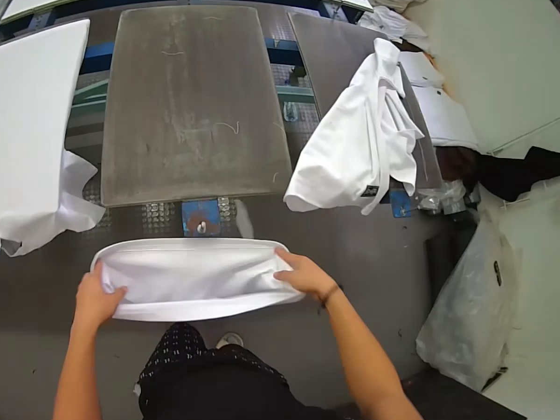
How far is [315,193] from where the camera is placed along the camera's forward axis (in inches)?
25.17

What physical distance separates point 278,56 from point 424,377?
6.481ft

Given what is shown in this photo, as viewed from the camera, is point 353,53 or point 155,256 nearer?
point 155,256

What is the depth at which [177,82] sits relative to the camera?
594 mm

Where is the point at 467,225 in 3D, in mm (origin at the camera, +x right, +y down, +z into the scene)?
(1284, 76, 1648)

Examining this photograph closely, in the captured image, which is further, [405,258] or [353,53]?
[405,258]

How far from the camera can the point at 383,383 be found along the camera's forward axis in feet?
1.136

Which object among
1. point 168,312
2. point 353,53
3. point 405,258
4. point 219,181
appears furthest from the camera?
point 405,258

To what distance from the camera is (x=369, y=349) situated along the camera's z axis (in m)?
0.400

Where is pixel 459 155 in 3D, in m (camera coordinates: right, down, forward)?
(1.334, -0.417, 1.783)

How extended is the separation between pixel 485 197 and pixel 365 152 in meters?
1.799

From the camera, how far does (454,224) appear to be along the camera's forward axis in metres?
1.726

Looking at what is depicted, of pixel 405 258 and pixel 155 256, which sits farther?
pixel 405 258

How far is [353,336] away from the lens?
418mm

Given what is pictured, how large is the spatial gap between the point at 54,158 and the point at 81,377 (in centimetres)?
44.4

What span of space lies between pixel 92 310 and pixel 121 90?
0.484 metres

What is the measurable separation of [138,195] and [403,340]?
176.4cm

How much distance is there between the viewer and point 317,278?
50.3 centimetres

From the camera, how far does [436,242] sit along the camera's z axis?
1.729 m

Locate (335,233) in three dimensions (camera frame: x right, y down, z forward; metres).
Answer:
(0.368, 0.152, 1.869)

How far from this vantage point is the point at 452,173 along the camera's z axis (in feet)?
6.019

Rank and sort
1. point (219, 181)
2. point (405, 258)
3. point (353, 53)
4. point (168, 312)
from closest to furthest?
point (168, 312)
point (219, 181)
point (353, 53)
point (405, 258)

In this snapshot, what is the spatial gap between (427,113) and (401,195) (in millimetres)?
1495
